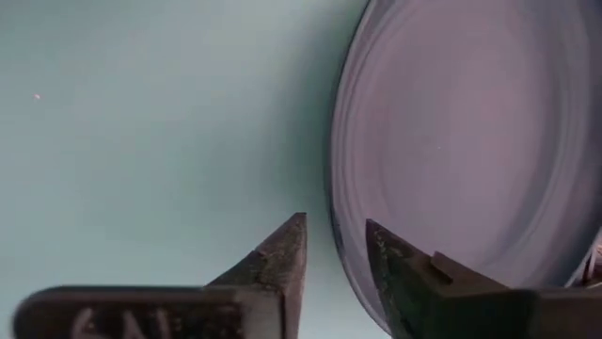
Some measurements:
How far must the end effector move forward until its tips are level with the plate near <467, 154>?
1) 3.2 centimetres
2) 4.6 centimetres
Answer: 2
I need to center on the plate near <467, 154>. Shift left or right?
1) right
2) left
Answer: 1
